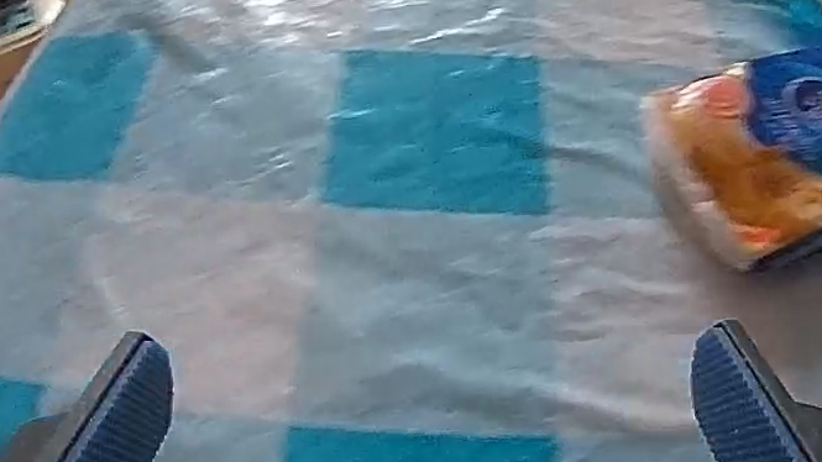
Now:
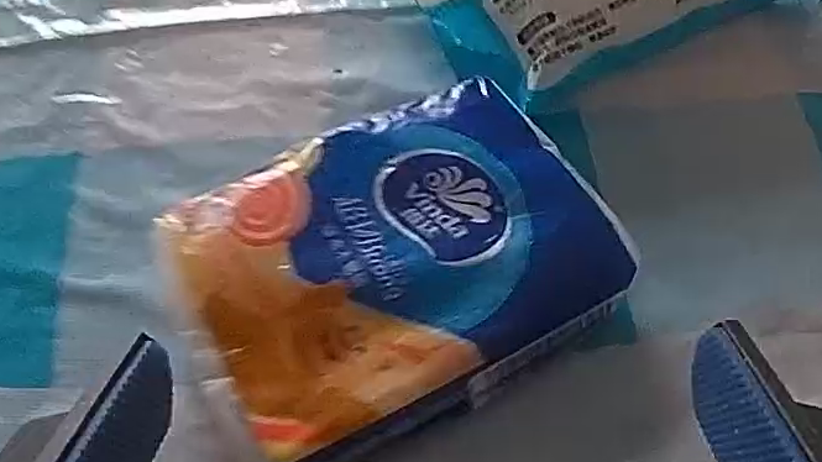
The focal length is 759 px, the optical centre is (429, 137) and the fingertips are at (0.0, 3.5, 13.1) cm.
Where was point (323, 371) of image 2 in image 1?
[772, 202]
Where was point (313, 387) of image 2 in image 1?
[767, 211]
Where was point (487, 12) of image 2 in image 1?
out of view
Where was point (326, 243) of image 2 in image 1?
[764, 124]
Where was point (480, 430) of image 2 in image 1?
out of view
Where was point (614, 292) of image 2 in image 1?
out of view
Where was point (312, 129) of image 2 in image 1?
[715, 63]
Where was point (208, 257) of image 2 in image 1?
[690, 123]
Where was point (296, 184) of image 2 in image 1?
[742, 84]
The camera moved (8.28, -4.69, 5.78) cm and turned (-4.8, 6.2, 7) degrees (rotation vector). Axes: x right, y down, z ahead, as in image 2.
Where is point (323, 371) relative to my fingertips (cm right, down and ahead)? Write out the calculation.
Match in image 1: (772, 202)
Lens distortion: too large to triangulate
Estimated depth ≈ 12.0 cm
Right of the camera ≈ -1.8 cm
Down from the camera ≈ 3.9 cm
Offset = (right, down, depth) − fingertips = (-1.8, 3.9, 12.0) − (0.0, 3.5, 13.1) = (-1.8, 0.4, -1.1) cm
Is that point where the fingertips would close? yes
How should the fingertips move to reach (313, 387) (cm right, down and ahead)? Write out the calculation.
Match in image 1: (767, 211)
Lens distortion: too large to triangulate
Estimated depth ≈ 11.9 cm
Right of the camera ≈ -1.9 cm
Down from the camera ≈ 4.1 cm
Offset = (right, down, depth) − fingertips = (-1.9, 4.1, 11.9) − (0.0, 3.5, 13.1) = (-1.9, 0.6, -1.2) cm
Is that point where the fingertips would close? yes
